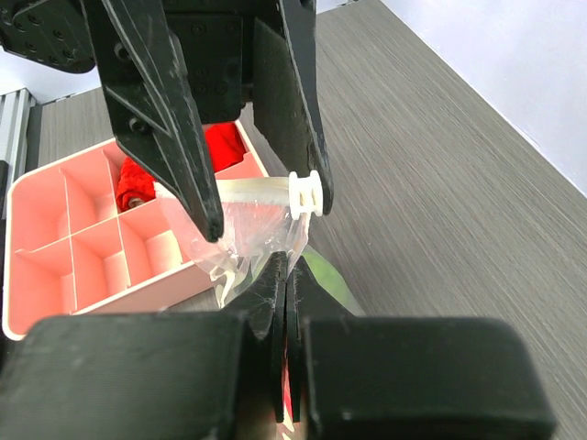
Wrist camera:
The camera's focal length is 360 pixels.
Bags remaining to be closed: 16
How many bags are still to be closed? There are 16 bags still to be closed.
Can you tell how far the white slider seen at column 306, row 192 is from the camera? Approximately 139 mm.
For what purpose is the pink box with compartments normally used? It is normally used for storing and sorting small items.
For this image, determine the depth of point column 503, row 97. About 502 mm from the camera.
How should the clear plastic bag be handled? Gently, without tearing the thin plastic.
please estimate depth for point column 385, row 159 Point column 385, row 159 sits about 504 mm away.
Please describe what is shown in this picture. A black gripper is positioned at the top edge of a clear plastic bag, with a pink divided box holding something red nearby on a grey wood-grain surface.
